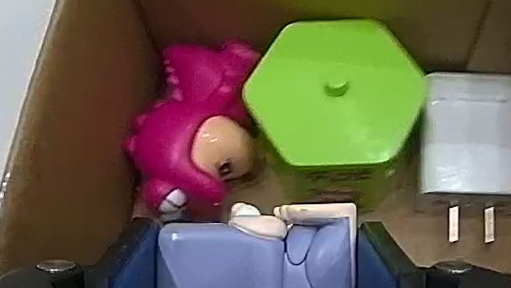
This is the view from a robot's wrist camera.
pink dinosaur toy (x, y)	(x=187, y=136)
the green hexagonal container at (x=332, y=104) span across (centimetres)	5.6
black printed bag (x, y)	Not in frame
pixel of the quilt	No quilt visible
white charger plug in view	Yes
